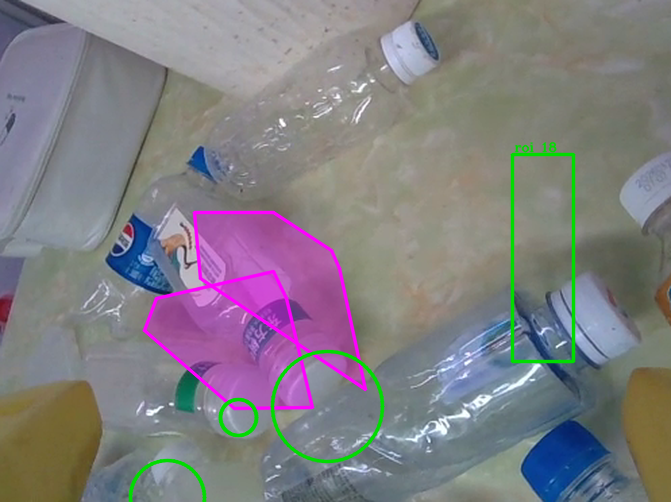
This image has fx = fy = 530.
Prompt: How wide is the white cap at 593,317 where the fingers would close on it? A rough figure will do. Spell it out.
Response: Two centimetres

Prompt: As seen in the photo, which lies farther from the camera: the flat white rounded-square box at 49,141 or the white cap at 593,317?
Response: The flat white rounded-square box

